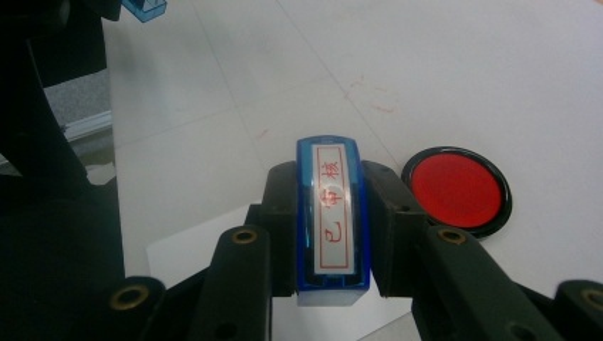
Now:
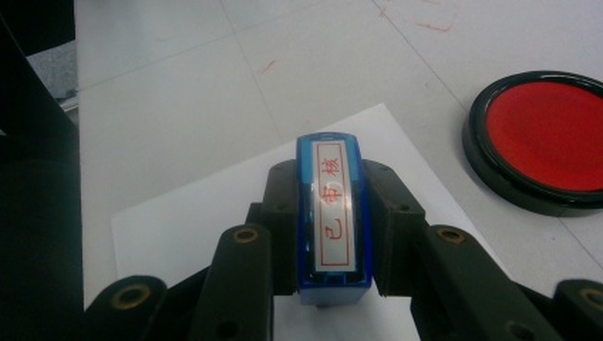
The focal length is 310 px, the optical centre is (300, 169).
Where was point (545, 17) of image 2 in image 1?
[456, 105]
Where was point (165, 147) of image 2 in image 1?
[186, 194]
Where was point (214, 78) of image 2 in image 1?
[221, 142]
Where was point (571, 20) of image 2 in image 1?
[472, 108]
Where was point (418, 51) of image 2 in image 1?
[371, 127]
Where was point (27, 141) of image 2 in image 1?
[45, 181]
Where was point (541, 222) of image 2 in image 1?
hidden
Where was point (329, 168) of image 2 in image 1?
moved
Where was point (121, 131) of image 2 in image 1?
[151, 181]
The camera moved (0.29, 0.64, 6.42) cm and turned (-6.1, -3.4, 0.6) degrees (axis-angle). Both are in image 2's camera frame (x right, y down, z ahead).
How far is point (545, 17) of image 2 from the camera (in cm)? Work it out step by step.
In image 1: (456, 105)
Lens distortion: small
Without the rotation = (456, 105) rotated by (6.1, 3.4, -0.6) degrees = (484, 65)
Parallax in x = 484 - 545 = -61 px
Pixels from centre = 484 - 300 = 184 px
Depth = (focal length * move right - pixels from centre * move ahead) / parallax = (310 * 0.29 - 184 * 6.42) / (-61) = (89.9 - 1181.28) / (-61) = -1091.38 / (-61) = 17.9 cm
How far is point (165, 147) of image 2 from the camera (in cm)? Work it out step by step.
In image 1: (186, 194)
Lens distortion: small
Without the rotation = (186, 194) rotated by (6.1, 3.4, -0.6) degrees = (207, 162)
Parallax in x = 207 - 165 = 42 px
Pixels from centre = 207 - 300 = -93 px
Depth = (focal length * move right - pixels from centre * move ahead) / parallax = (310 * 0.29 - (-93) * 6.42) / 42 = (89.9 - (-597.06)) / 42 = 686.96 / 42 = 16.4 cm
